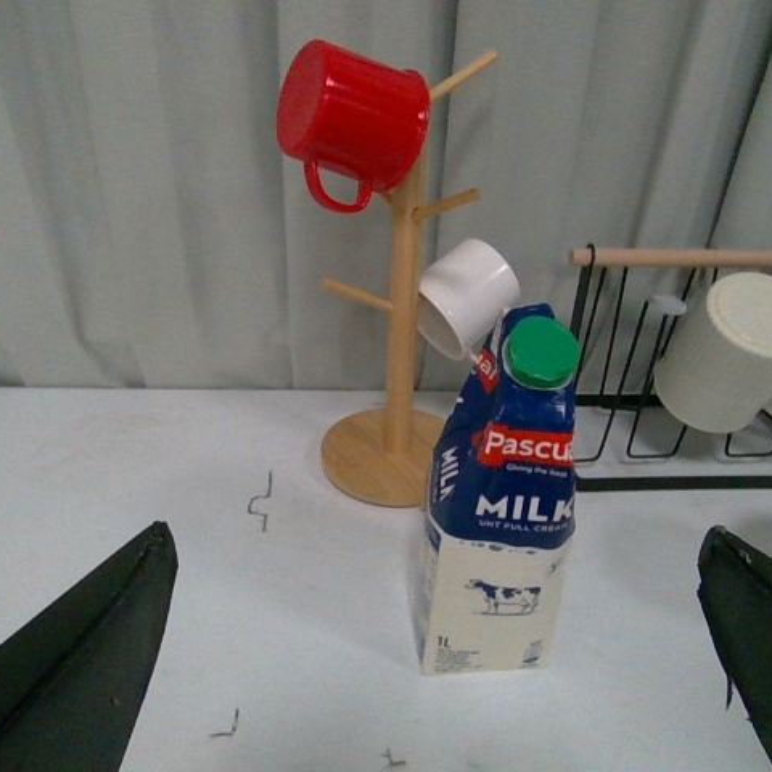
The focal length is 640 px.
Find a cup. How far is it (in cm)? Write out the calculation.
Location: (354, 113)
Edges: (322, 204), (371, 60)
Span in the image = √((371 − 322)² + (204 − 60)²) = 152 px
Actual span ≈ 8.4 cm
Depth = focal length × actual span ÷ span in the image = 640 × 8.4 ÷ 152 = 35.4 cm
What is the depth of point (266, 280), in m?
0.554
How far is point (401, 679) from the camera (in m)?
0.367
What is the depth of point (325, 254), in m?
0.532
